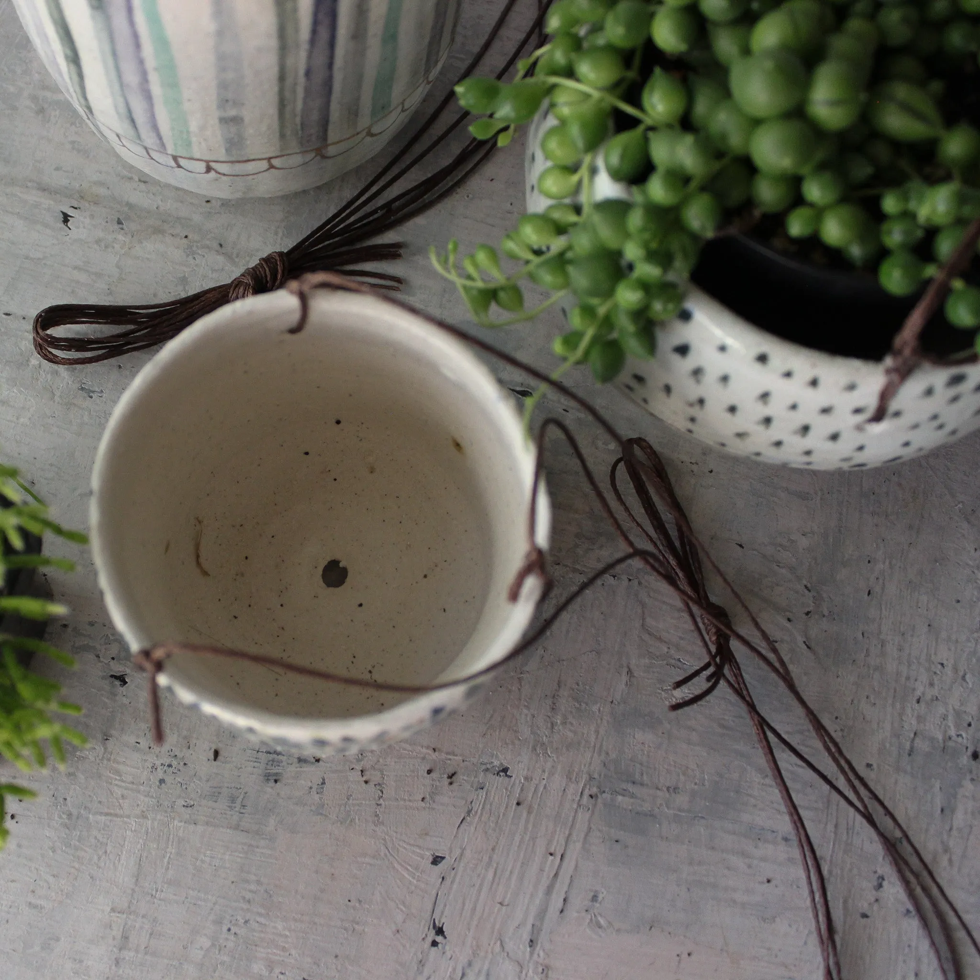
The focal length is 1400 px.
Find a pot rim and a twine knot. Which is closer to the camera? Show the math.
Pot rim: at (281, 320), depth ≈ 34.6 cm
Twine knot: at (260, 276), depth ≈ 39.7 cm
Comparison: 34.6 < 39.7
Closer: pot rim
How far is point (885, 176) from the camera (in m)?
0.31
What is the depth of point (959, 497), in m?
0.42
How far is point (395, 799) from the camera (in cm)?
39.5
